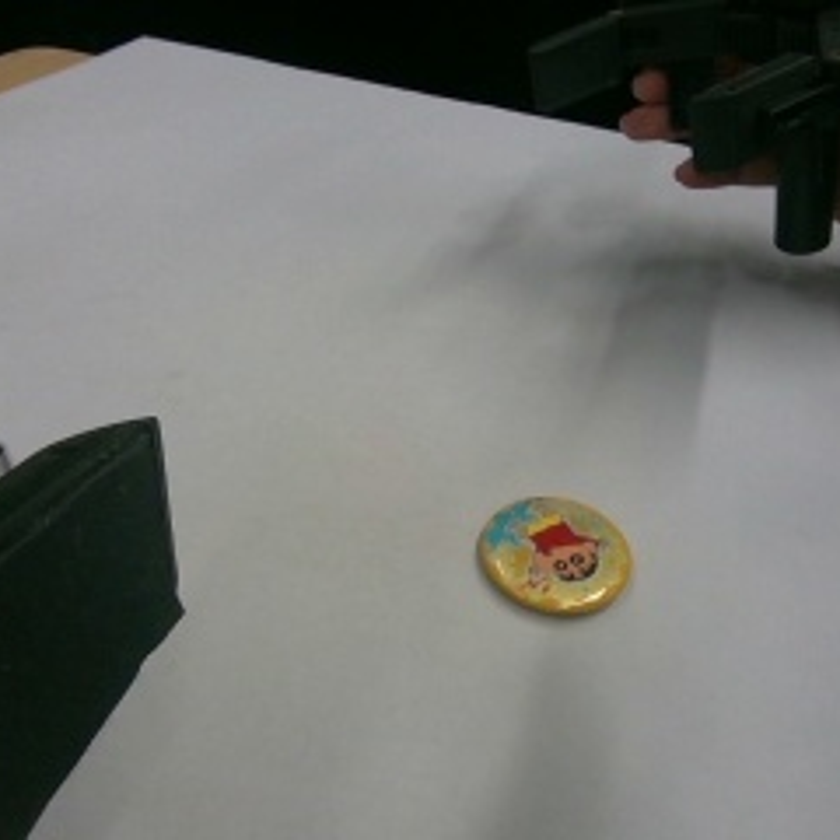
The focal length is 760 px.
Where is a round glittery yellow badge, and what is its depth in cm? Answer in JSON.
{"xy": [551, 547], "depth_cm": 22.1}
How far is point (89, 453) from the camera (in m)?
0.071
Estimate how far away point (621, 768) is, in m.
0.179
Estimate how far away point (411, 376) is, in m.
0.284
